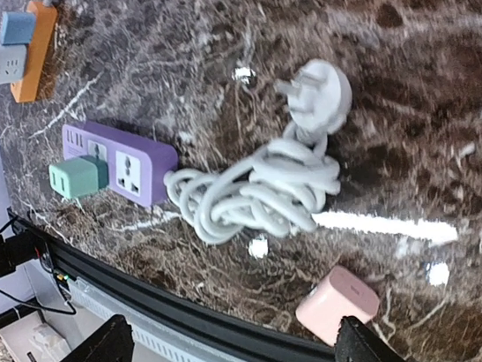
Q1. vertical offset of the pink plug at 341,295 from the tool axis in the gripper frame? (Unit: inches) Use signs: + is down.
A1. 2.0

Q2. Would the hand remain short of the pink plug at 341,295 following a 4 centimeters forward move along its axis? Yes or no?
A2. Yes

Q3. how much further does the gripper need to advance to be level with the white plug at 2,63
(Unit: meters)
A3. 0.272

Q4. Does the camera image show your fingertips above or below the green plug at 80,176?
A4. Below

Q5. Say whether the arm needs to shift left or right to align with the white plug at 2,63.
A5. left

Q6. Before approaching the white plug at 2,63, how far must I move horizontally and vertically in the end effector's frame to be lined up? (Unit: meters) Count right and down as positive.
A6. [-0.308, -0.100]

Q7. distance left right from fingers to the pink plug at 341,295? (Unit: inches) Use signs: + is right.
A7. 2.6

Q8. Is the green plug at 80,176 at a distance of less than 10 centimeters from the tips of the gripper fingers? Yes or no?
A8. No

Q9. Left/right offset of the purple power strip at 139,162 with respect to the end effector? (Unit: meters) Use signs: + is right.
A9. -0.078

